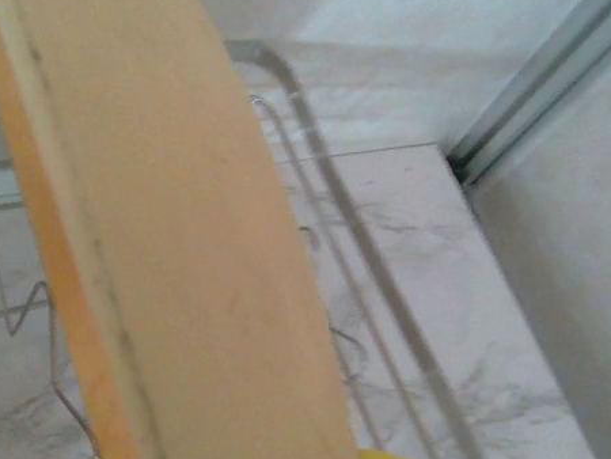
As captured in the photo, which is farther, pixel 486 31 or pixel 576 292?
pixel 576 292

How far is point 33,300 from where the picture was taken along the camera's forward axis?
0.977 feet

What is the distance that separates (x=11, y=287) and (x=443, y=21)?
293 millimetres

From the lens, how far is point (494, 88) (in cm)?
41.8

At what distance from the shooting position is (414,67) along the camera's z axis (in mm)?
357

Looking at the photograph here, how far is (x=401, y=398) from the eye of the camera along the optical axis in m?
0.338

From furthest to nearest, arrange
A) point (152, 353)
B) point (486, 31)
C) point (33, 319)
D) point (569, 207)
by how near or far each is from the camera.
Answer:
point (569, 207) > point (486, 31) > point (33, 319) > point (152, 353)

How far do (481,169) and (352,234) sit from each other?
156mm

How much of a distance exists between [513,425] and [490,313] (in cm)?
8.3

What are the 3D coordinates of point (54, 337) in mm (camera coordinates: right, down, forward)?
(-137, 59, 291)

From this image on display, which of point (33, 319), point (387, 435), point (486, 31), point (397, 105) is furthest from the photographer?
point (397, 105)

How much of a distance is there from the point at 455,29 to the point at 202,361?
0.334 metres

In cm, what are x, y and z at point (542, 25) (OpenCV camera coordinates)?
(15.9, -13.7, 36.4)

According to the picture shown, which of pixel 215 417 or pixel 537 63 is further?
pixel 537 63

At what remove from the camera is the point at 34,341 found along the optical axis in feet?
0.944

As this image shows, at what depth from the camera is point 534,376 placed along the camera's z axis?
37.8 centimetres

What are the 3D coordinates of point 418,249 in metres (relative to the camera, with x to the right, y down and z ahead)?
(0.086, 0.015, 0.402)

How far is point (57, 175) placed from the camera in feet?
0.141

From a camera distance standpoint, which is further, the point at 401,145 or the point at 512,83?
the point at 401,145

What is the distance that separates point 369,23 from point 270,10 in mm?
63

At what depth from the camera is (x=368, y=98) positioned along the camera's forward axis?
0.369 metres

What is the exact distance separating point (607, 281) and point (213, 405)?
427 millimetres

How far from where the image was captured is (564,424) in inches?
14.44
